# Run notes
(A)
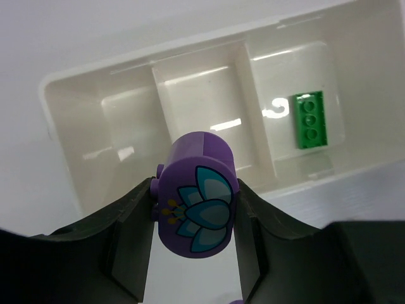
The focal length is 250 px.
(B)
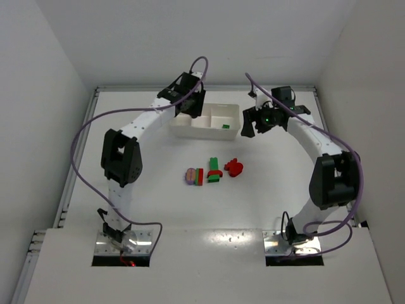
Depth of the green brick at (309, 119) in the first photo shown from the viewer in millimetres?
286
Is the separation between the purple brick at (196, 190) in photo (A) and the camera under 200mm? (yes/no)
Yes.
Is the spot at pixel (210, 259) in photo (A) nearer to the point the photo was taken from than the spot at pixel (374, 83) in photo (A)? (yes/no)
No.
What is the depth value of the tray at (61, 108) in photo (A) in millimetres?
212
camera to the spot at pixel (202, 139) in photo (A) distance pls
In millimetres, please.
136
